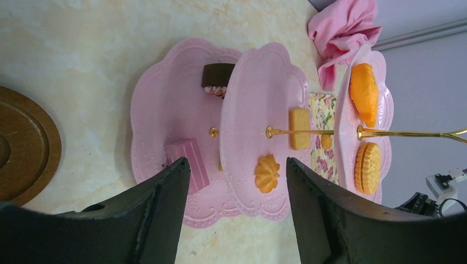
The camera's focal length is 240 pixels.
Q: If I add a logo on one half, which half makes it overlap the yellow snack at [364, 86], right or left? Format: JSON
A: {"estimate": "right"}
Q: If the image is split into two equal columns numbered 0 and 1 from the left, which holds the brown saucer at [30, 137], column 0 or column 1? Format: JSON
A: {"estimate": "column 0"}
